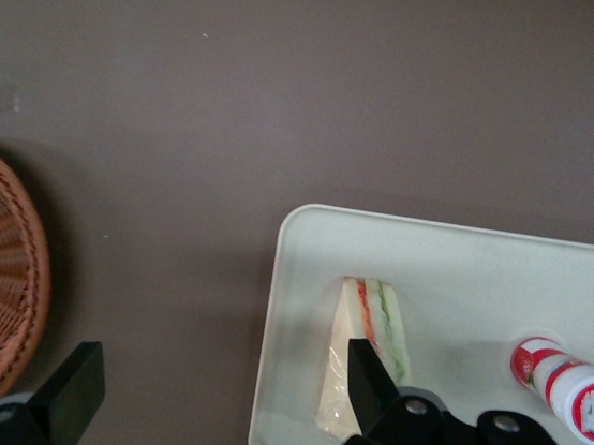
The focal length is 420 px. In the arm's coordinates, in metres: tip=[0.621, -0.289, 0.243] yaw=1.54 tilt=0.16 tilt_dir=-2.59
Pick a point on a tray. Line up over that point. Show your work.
Tray: at (465, 273)
Spot straight below the gripper: (262, 239)
Error right in the picture ≈ 0.190 m
Error up in the picture ≈ -0.032 m
Picture right, in the arm's axes = (cos(yaw), sin(yaw)) = (cos(1.54), sin(1.54)) = (0.031, 1.000)
Picture up, in the arm's axes = (-sin(yaw), cos(yaw)) = (-1.000, 0.031)
Move = error right × picture right + error up × picture up = 0.190 × (0.031, 1.000) + (-0.032) × (-1.000, 0.031) = (0.038, 0.189) m
Target = tip + move = (0.621, -0.289) + (0.038, 0.189) = (0.659, -0.100) m
Length of the move = √(0.038² + 0.189²) = 0.193 m
Lined up to begin with (within 0.02 m)? 0.193 ≥ 0.02, so no
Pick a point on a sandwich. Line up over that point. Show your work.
Sandwich: at (375, 314)
Spot straight below the gripper: (262, 239)
Error right in the picture ≈ 0.103 m
Error up in the picture ≈ -0.063 m
Picture right, in the arm's axes = (cos(yaw), sin(yaw)) = (cos(1.54), sin(1.54)) = (0.031, 1.000)
Picture up, in the arm's axes = (-sin(yaw), cos(yaw)) = (-1.000, 0.031)
Move = error right × picture right + error up × picture up = 0.103 × (0.031, 1.000) + (-0.063) × (-1.000, 0.031) = (0.066, 0.101) m
Target = tip + move = (0.621, -0.289) + (0.066, 0.101) = (0.687, -0.188) m
Length of the move = √(0.066² + 0.101²) = 0.121 m
Lined up to begin with (within 0.02 m)? 0.121 ≥ 0.02, so no
